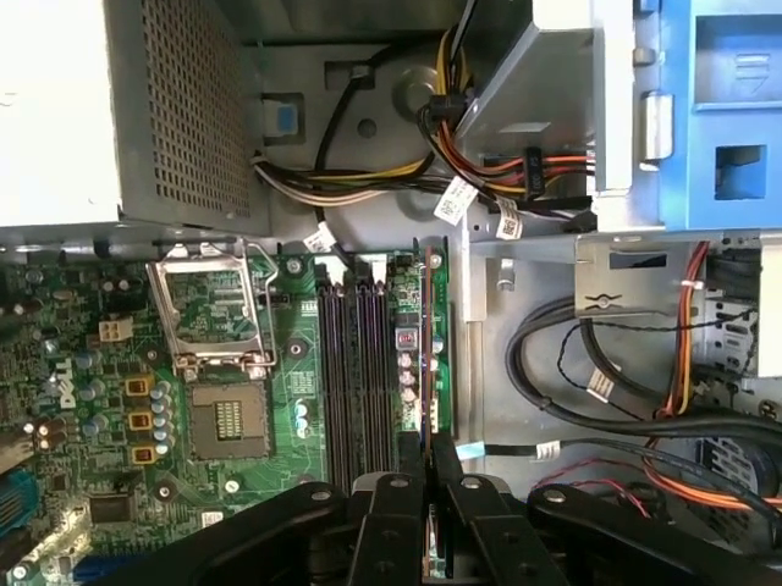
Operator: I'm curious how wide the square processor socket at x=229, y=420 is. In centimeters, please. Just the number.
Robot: 4
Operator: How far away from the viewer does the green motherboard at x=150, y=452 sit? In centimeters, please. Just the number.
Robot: 25
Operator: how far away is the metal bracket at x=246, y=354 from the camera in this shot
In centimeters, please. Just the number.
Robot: 25
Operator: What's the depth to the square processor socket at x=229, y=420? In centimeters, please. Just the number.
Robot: 26
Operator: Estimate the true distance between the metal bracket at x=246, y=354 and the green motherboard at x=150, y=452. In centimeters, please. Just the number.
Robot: 7
